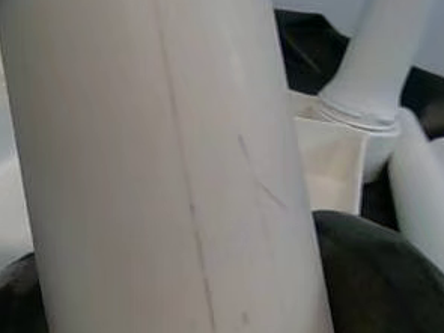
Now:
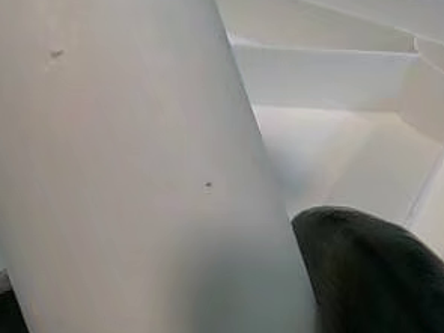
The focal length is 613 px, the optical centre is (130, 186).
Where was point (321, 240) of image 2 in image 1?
on the gripper
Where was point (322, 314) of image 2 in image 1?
on the gripper
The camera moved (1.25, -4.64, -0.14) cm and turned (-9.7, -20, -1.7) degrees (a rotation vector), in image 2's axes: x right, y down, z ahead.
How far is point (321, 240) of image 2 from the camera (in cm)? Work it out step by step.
Same point in image 1: it moves with the camera, so can't triangulate
Estimated depth ≈ 7.9 cm
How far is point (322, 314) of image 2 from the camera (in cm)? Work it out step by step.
Same point in image 1: it moves with the camera, so can't triangulate
Estimated depth ≈ 7.5 cm
